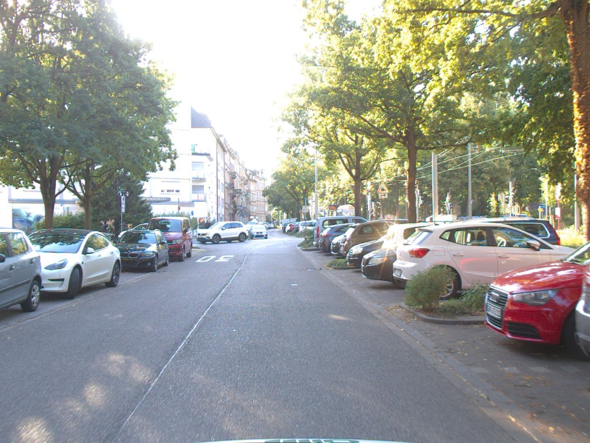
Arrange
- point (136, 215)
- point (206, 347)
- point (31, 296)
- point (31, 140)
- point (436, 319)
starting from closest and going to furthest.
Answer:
point (206, 347) < point (436, 319) < point (31, 296) < point (31, 140) < point (136, 215)

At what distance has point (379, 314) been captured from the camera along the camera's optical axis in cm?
999

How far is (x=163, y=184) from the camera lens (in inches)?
2845

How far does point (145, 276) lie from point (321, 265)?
7.24 metres

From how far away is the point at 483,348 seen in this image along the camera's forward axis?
718cm

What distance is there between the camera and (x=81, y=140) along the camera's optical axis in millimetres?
21586

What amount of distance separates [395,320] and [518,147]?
11856 millimetres

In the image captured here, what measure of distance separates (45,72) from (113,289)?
9048mm

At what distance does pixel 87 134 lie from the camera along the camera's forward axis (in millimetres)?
22691

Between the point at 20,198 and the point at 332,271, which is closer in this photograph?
the point at 332,271

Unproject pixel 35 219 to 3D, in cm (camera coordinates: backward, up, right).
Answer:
(-6335, 16, -2786)

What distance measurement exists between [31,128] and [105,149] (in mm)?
6718

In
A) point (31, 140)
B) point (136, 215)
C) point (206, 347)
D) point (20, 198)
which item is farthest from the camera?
point (20, 198)

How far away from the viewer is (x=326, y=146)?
106 feet

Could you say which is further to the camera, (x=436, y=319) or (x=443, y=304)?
(x=443, y=304)

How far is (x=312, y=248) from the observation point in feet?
111

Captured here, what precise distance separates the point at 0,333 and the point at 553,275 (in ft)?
24.5

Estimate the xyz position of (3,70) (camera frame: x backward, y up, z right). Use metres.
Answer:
(-19.59, 4.80, -9.71)

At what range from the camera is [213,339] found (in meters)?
7.77

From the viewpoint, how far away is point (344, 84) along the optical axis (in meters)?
20.1

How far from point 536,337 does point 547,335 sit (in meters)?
0.12

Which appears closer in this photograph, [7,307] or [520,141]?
[7,307]

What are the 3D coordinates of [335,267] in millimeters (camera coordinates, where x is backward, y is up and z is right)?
(-21558, -1584, 1457)
